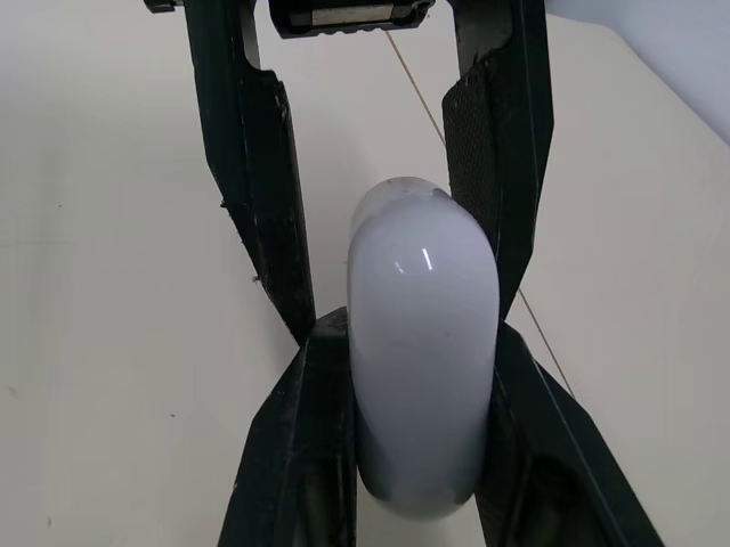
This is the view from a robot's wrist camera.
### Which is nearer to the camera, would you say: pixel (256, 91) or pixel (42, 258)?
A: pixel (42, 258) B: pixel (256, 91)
B: pixel (256, 91)

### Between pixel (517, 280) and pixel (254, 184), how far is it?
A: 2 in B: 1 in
A: 2 in

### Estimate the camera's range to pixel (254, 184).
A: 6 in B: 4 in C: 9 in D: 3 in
D: 3 in

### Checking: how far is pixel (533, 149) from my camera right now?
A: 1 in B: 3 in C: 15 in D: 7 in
B: 3 in

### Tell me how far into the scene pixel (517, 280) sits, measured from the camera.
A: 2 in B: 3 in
B: 3 in

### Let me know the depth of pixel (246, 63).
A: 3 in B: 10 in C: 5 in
A: 3 in

